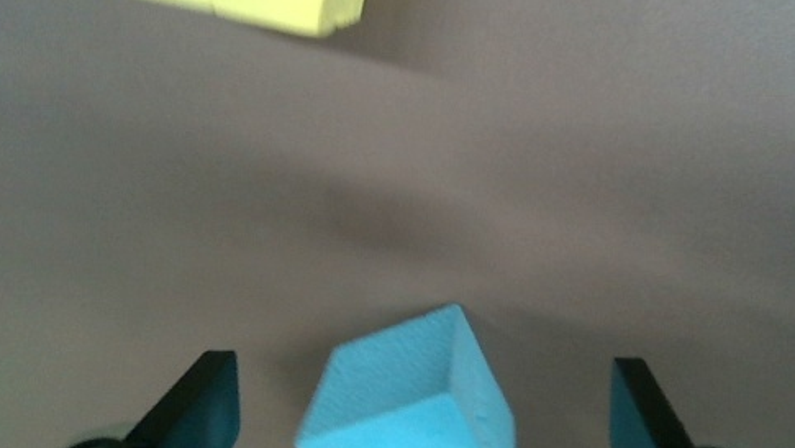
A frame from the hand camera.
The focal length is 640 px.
### The light blue block @ (410, 445): how far in front of the fingers, along the direction the hand points?
1: 4.7cm 2: 7.8cm
1

### What's the left-right and up-down distance between where the gripper is pointing and the light blue block @ (410, 445)?
1: left by 0.8cm and up by 4.3cm 2: left by 0.8cm and down by 4.3cm
2

